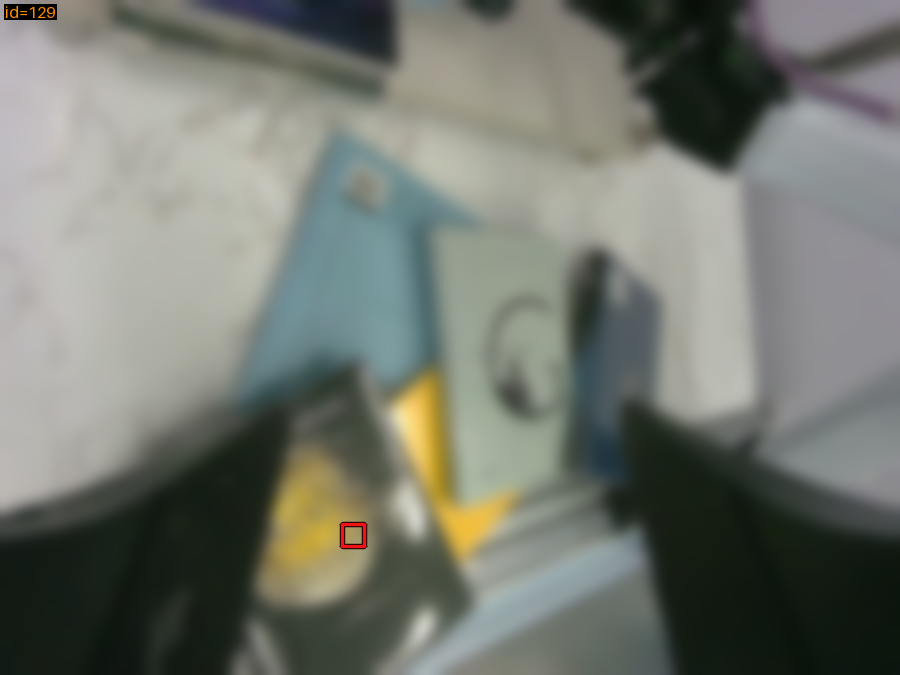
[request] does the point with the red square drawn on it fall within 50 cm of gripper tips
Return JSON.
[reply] {"estimate": true}
